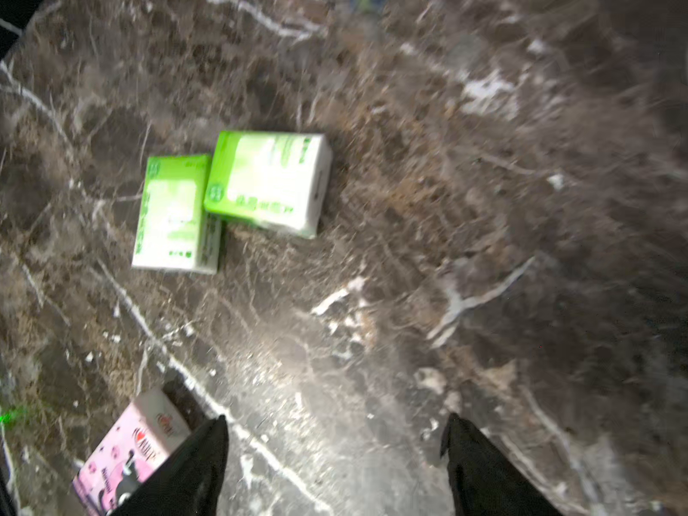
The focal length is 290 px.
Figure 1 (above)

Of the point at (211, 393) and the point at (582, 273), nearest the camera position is the point at (582, 273).
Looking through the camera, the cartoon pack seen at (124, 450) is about 0.174 m away.
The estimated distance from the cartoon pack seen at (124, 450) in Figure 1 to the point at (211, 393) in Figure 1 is 0.057 m.
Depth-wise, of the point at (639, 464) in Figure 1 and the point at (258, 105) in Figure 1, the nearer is the point at (639, 464) in Figure 1.
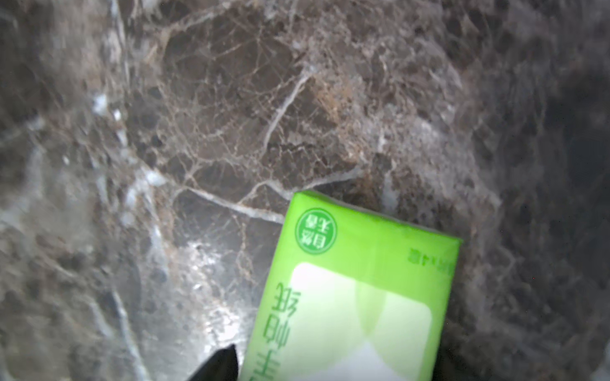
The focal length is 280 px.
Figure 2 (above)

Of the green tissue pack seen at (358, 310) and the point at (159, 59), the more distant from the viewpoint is the point at (159, 59).
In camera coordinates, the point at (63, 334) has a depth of 0.124 m.
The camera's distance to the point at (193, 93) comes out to 0.128 m.
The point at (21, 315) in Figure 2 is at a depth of 0.130 m.
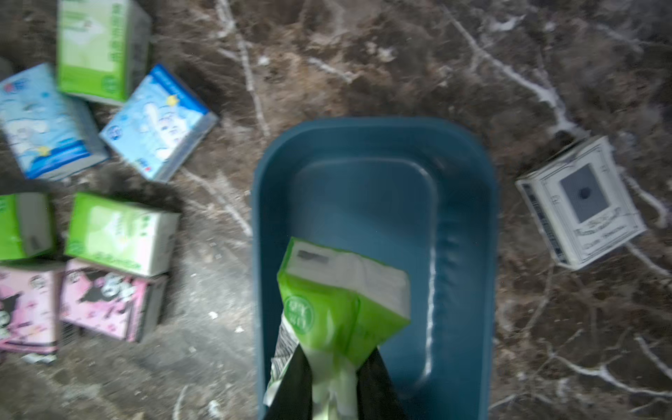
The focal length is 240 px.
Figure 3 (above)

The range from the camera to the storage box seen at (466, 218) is 0.178 m.
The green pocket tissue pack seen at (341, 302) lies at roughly 0.077 m from the camera.
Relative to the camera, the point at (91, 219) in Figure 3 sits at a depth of 0.195 m.
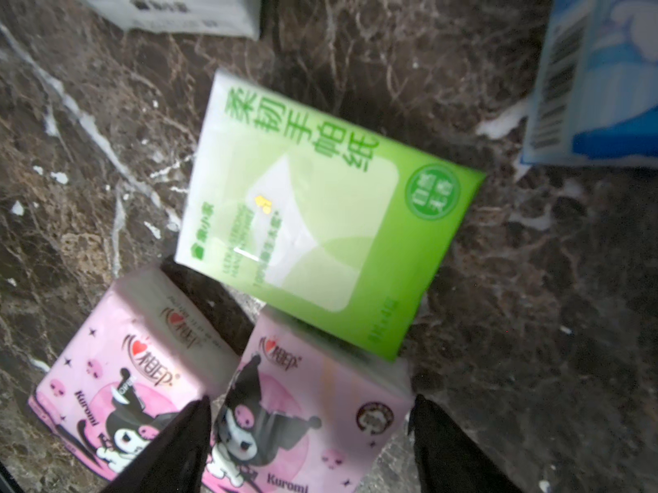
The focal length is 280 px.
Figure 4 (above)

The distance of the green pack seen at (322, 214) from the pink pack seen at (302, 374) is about 0.045 m.
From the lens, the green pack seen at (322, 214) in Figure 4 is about 0.072 m away.
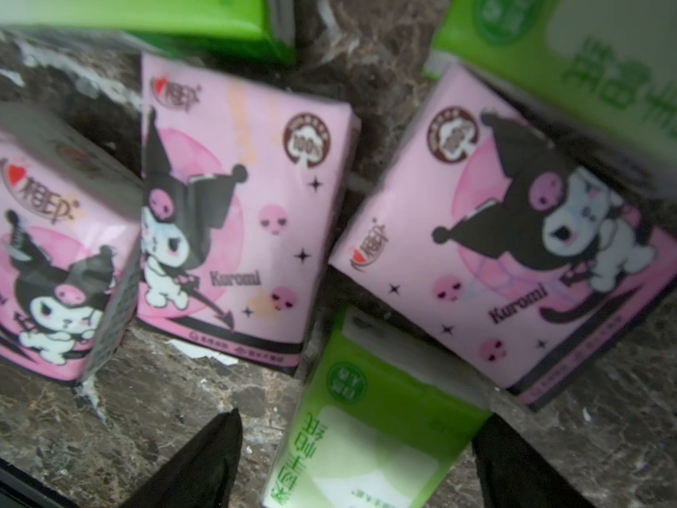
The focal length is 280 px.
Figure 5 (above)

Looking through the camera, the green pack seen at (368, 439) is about 0.085 m away.
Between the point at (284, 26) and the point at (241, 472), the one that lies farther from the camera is the point at (241, 472).
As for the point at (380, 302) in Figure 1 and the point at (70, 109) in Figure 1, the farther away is the point at (70, 109) in Figure 1.
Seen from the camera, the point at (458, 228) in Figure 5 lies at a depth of 0.066 m.
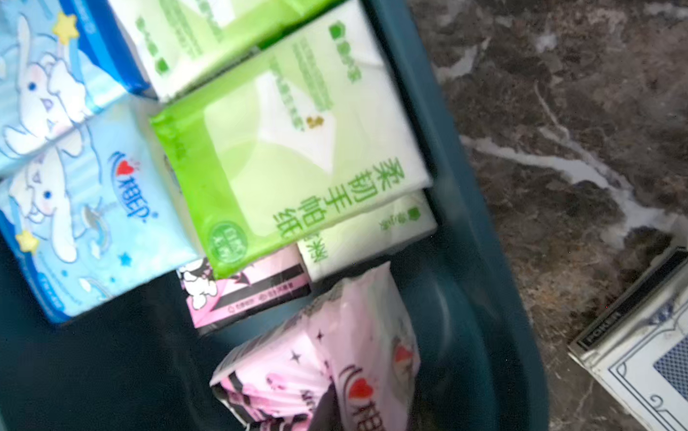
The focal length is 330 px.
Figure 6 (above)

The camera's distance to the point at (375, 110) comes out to 0.091 m.
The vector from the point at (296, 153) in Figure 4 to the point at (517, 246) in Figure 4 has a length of 0.077 m.
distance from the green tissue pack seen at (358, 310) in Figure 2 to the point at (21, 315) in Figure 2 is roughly 0.146 m
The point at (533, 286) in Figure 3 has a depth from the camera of 0.226 m.
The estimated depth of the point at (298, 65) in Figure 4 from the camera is 0.094 m.
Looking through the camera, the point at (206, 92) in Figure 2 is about 0.126 m away.
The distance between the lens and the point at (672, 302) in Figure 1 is 0.144 m.
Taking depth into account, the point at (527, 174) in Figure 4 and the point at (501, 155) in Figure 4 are 0.010 m apart.
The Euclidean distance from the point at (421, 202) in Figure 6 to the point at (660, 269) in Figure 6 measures 0.105 m.
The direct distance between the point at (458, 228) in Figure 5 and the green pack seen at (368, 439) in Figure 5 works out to 0.064 m.
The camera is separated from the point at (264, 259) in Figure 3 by 0.171 m.
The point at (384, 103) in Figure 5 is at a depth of 0.087 m.
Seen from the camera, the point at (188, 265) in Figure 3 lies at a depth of 0.228 m.
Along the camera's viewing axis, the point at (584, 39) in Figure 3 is 0.205 m out.
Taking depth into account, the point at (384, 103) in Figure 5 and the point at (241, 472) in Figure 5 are 0.164 m apart.
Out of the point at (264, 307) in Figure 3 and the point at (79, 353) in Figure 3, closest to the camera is the point at (264, 307) in Figure 3.
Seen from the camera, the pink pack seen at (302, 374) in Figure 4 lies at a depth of 0.082 m.
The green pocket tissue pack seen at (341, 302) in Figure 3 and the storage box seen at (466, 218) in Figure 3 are 0.143 m apart.
